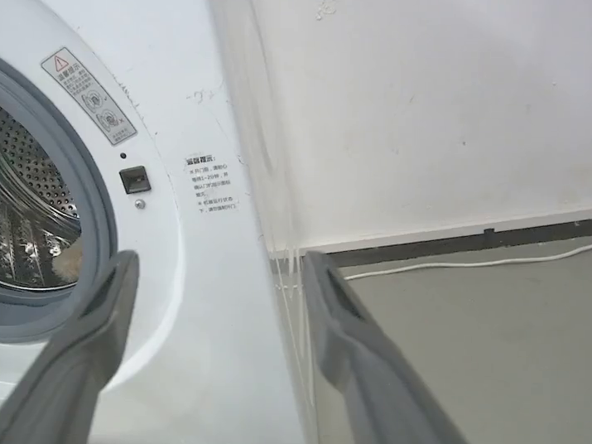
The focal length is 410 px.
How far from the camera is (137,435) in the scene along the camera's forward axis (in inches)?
17.65

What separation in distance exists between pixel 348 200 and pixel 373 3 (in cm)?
36.5

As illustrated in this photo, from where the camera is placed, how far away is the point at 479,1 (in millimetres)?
736

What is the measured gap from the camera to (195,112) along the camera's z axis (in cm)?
27.8

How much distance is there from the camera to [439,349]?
742mm

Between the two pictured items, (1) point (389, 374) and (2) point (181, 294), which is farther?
(2) point (181, 294)

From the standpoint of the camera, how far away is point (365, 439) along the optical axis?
75 mm

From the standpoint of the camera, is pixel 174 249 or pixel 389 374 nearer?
pixel 389 374

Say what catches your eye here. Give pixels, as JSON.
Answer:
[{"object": "white cord", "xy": [510, 260]}]

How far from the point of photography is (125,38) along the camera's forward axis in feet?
0.834

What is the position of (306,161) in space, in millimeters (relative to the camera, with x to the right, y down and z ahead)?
(17, -125, 859)

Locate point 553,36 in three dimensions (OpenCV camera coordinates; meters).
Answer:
(0.420, -0.307, 0.769)

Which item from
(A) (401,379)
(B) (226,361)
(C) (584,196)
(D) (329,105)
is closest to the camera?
(A) (401,379)

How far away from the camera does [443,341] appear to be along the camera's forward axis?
0.754m

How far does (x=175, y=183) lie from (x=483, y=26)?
0.673 metres

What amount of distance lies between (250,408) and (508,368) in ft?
1.518

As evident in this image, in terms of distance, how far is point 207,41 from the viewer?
259 millimetres

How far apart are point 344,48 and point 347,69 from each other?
0.036 metres
